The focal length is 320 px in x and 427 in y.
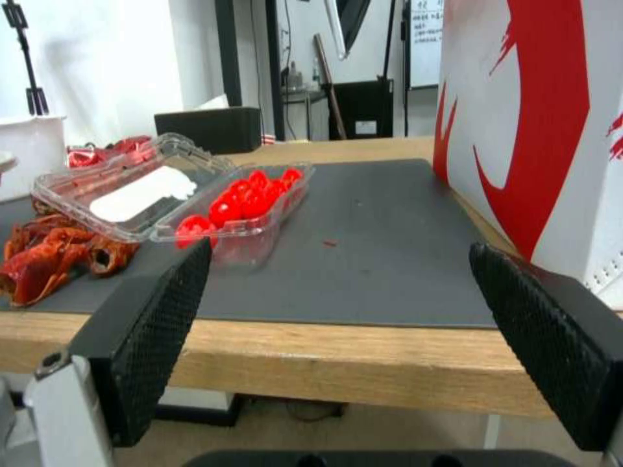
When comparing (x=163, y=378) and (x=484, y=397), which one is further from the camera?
(x=484, y=397)

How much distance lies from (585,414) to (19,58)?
1.231 m

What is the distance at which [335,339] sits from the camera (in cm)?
18.5

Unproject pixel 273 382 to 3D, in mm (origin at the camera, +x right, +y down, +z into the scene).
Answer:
(-23, 65, 184)

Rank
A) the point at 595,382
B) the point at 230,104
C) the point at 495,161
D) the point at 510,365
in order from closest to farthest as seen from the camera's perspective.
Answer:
the point at 595,382
the point at 510,365
the point at 495,161
the point at 230,104

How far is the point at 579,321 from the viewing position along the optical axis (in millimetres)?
75

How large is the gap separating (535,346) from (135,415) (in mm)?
106

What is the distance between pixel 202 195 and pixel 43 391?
0.281 m

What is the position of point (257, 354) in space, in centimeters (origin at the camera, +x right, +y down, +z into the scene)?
(-3.2, 5.2, 18.2)

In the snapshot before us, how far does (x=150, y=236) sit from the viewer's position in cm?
25.1

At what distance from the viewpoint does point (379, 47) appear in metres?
2.558

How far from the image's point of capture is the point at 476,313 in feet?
0.625

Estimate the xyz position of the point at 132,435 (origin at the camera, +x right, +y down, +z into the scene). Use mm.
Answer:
(-43, 36, 74)

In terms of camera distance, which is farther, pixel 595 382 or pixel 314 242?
pixel 314 242

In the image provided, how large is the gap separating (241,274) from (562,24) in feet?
0.794

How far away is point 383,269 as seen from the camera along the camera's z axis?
0.244m

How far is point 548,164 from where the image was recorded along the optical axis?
0.199 metres

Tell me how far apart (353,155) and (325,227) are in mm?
327

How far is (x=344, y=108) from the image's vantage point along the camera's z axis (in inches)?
106.34

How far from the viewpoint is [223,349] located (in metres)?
0.188

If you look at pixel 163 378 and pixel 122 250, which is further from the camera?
pixel 122 250

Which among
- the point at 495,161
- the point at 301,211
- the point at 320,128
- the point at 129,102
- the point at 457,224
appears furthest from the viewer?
the point at 320,128

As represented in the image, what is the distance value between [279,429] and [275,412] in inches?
2.46
